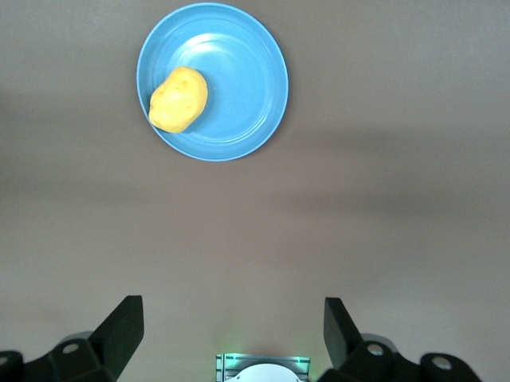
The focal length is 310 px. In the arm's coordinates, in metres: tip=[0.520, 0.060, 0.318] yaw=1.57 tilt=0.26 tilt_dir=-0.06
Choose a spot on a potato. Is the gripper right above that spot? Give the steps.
Potato: pixel (178, 99)
Where the gripper would land: (250, 153)
Gap right in the picture ≈ -0.089 m
Gap up in the picture ≈ 0.083 m
Picture right, in the arm's axes = (cos(yaw), sin(yaw)) = (cos(1.57), sin(1.57)) = (0.001, 1.000)
Picture up, in the arm's axes = (-sin(yaw), cos(yaw)) = (-1.000, 0.001)
Move = gap right * picture right + gap up * picture up = -0.089 * (0.001, 1.000) + 0.083 * (-1.000, 0.001) = (-0.083, -0.089) m
Target = tip + move = (0.520, 0.060) + (-0.083, -0.089) = (0.437, -0.029) m
Length of the move = sqrt((-0.083)^2 + (-0.089)^2) = 0.122 m
Lined up (within 0.02 m)? 0.122 >= 0.02, so no
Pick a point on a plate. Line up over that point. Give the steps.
Plate: pixel (247, 79)
Where the gripper would land: (250, 153)
Gap right in the picture ≈ -0.003 m
Gap up in the picture ≈ 0.104 m
Picture right, in the arm's axes = (cos(yaw), sin(yaw)) = (cos(1.57), sin(1.57)) = (0.001, 1.000)
Picture up, in the arm's axes = (-sin(yaw), cos(yaw)) = (-1.000, 0.001)
Move = gap right * picture right + gap up * picture up = -0.003 * (0.001, 1.000) + 0.104 * (-1.000, 0.001) = (-0.104, -0.003) m
Target = tip + move = (0.520, 0.060) + (-0.104, -0.003) = (0.416, 0.057) m
Length of the move = sqrt((-0.104)^2 + (-0.003)^2) = 0.104 m
Lined up before moving (within 0.02 m)? 0.104 >= 0.02, so no
